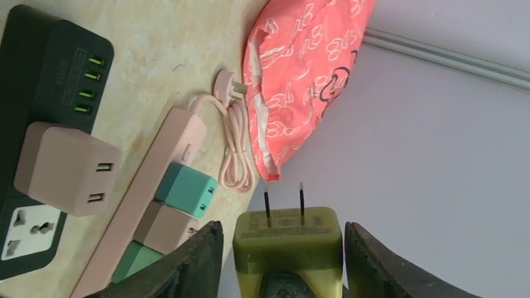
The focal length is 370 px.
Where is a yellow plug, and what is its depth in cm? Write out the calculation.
Position in the image: (287, 244)
Edges: (236, 271), (342, 262)
Size in the image = √((342 − 236)² + (271 − 262)²) = 106 px
Physical size ≈ 3.9 cm
Depth = focal length × physical size / size in the image = 370 × 3.9 / 106 = 13.6 cm
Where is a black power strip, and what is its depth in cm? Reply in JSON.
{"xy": [29, 86], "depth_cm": 19.3}
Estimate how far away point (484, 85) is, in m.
0.785
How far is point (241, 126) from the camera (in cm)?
48.7
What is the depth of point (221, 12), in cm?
39.4
